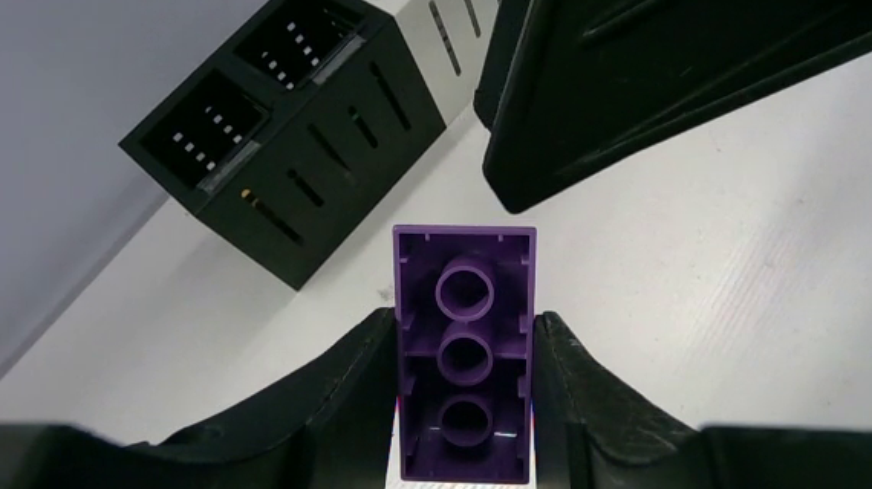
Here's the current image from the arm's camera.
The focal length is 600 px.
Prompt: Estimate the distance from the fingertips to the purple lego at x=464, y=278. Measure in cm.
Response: around 1.5 centimetres

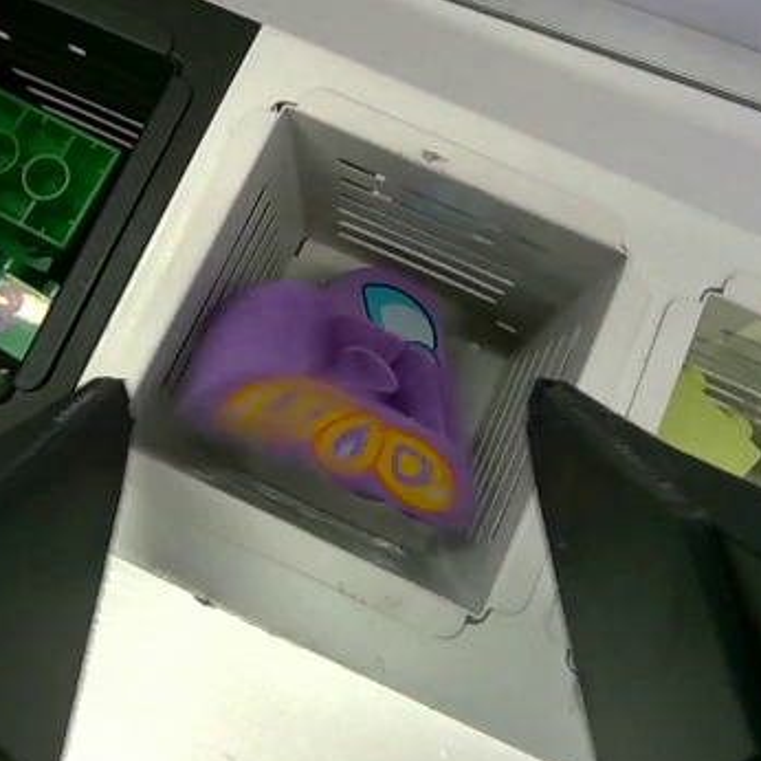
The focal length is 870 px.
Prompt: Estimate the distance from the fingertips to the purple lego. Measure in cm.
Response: around 3.5 centimetres

